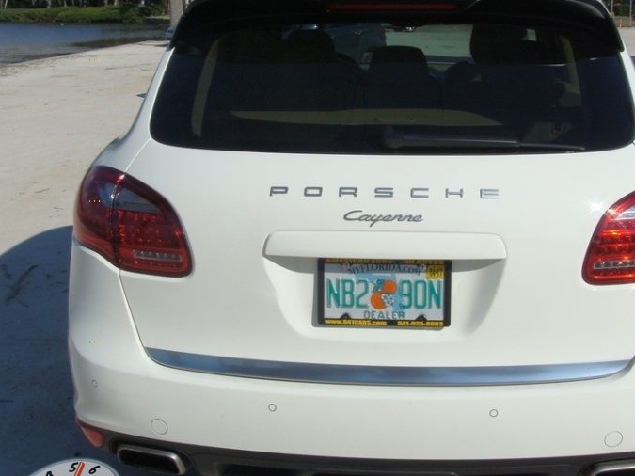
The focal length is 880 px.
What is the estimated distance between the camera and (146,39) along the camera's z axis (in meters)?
42.3

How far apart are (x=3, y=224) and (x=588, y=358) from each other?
5.34 meters

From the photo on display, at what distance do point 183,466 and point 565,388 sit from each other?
3.74 feet

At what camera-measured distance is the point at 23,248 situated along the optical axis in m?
6.11

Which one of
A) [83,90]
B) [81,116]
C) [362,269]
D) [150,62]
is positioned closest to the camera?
[362,269]

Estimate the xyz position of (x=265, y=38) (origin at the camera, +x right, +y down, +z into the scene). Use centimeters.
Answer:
(-17, -65, 283)

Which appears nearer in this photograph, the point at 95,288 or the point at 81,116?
the point at 95,288

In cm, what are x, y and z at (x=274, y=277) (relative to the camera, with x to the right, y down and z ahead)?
(-12, 11, 249)

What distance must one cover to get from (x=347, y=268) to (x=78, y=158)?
23.9ft

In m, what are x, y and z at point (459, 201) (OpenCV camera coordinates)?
(0.39, -0.10, 2.40)

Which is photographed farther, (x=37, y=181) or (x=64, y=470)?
(x=37, y=181)

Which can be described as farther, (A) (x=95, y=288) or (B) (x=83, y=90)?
(B) (x=83, y=90)

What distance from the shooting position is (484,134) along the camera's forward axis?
2540 mm

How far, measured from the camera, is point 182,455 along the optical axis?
262 cm

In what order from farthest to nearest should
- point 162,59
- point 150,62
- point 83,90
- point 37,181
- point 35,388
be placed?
point 150,62, point 83,90, point 37,181, point 35,388, point 162,59

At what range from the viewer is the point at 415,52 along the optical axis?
2993 millimetres

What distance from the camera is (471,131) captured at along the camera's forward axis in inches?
101

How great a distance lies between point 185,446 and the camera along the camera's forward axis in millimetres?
2585

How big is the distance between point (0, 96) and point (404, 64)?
556 inches

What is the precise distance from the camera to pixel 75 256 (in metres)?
2.76

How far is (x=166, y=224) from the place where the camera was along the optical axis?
2.53 metres

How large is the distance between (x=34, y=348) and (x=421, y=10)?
9.17ft

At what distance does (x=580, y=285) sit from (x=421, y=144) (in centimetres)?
60
